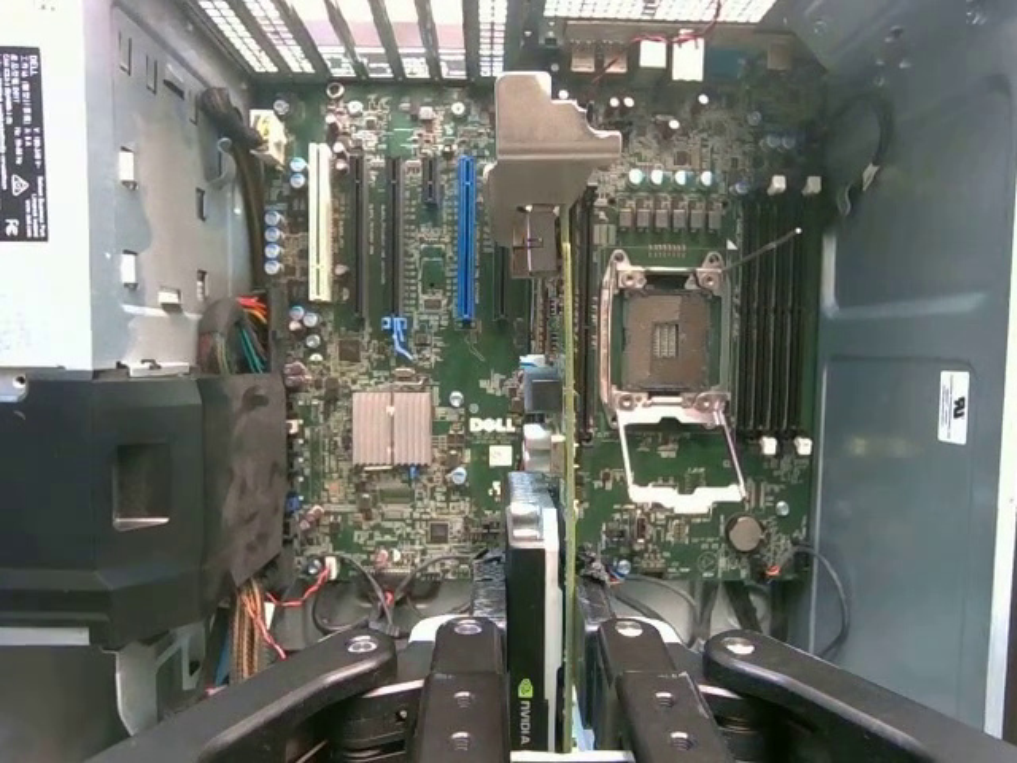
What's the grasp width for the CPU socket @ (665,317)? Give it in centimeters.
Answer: 7.6 centimeters.
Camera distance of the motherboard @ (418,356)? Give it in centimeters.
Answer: 36.2 centimeters.
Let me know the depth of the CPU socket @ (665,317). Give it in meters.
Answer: 0.363 meters.
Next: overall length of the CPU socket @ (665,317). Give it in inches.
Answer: 5.5 inches.
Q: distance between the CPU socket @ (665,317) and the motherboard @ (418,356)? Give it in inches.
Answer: 5.7 inches.
